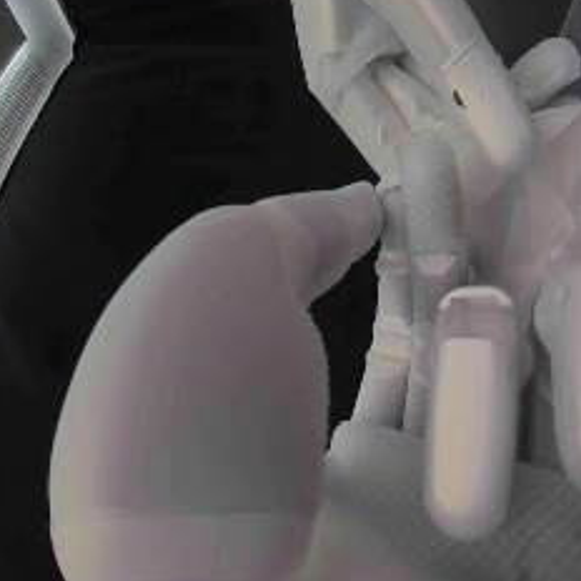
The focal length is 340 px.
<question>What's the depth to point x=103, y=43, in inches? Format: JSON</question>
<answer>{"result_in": 45.6}</answer>
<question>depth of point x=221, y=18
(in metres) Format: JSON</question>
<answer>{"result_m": 1.035}</answer>
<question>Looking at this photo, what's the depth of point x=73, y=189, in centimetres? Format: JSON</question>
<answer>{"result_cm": 90.8}</answer>
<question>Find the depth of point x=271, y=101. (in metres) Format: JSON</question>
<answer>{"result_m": 0.887}</answer>
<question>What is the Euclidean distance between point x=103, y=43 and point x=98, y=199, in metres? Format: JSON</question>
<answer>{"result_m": 0.707}</answer>
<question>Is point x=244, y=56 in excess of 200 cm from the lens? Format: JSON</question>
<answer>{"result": false}</answer>
